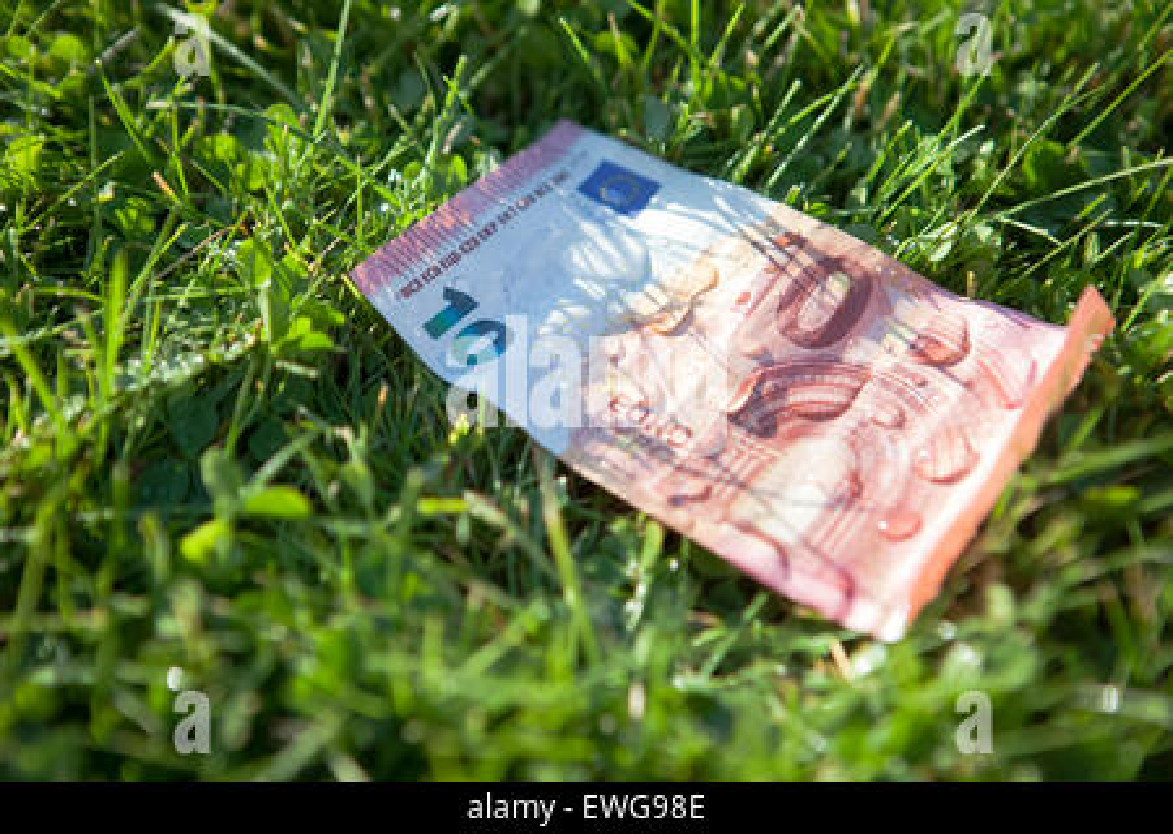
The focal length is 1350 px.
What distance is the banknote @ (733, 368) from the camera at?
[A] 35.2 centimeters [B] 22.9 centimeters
B

